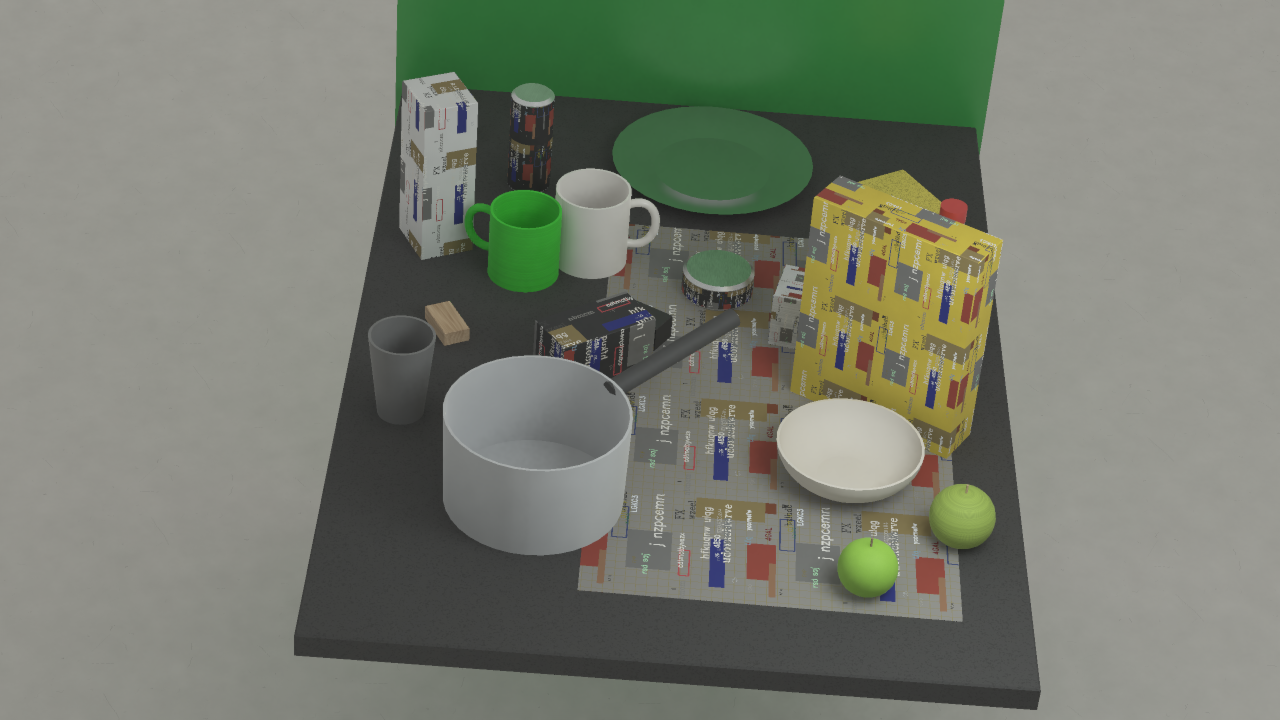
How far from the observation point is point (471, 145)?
3343mm

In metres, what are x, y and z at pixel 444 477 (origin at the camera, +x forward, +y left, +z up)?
(3.018, 0.207, -0.124)

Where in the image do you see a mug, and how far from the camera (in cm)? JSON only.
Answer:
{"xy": [598, 222], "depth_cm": 335.5}

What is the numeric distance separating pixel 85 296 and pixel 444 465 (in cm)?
171.1

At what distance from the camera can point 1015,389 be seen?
178.35 inches

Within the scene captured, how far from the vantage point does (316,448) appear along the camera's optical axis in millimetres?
4290

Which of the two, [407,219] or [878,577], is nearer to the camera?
[878,577]

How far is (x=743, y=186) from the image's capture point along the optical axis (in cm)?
358.2

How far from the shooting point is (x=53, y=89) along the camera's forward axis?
506.2cm

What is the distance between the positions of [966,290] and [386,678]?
121.5cm

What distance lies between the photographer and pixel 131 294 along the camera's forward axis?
4577 millimetres

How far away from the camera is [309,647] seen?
2.872m

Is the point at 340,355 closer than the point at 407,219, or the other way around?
the point at 407,219

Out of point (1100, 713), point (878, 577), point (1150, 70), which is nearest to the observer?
point (878, 577)

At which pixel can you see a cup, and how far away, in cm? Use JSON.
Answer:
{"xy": [401, 366], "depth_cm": 309.1}

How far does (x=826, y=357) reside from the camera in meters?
3.192

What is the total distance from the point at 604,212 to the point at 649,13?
0.416m

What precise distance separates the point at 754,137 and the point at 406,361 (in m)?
0.761

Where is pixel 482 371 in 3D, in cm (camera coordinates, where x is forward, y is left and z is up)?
(305.8, 16.9, -1.2)
